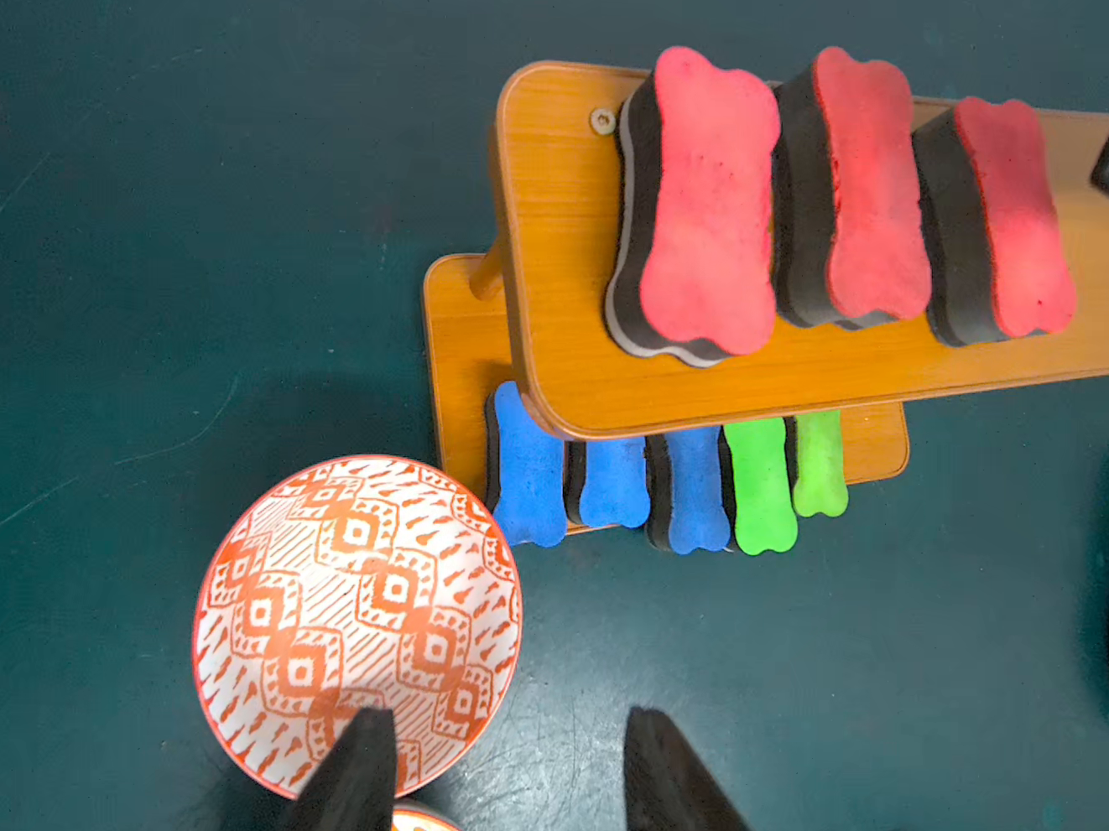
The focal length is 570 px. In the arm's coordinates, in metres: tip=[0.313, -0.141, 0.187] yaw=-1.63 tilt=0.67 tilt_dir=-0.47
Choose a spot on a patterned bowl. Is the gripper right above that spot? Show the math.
Patterned bowl: at (361, 589)
Spot straight below the gripper: (401, 598)
Error right in the picture ≈ -0.017 m
Error up in the picture ≈ 0.004 m
Picture right, in the arm's axes = (cos(yaw), sin(yaw)) = (cos(-1.63), sin(-1.63)) = (-0.059, -0.998)
Picture up, in the arm's axes = (-sin(yaw), cos(yaw)) = (0.998, -0.059)
Move = error right * picture right + error up * picture up = -0.017 * (-0.059, -0.998) + 0.004 * (0.998, -0.059) = (0.005, 0.017) m
New position = tip + move = (0.313, -0.141) + (0.005, 0.017) = (0.318, -0.124) m
Length of the move = sqrt(0.005^2 + 0.017^2) = 0.018 m
Lined up (within 0.02 m)? 0.018 < 0.02, so yes
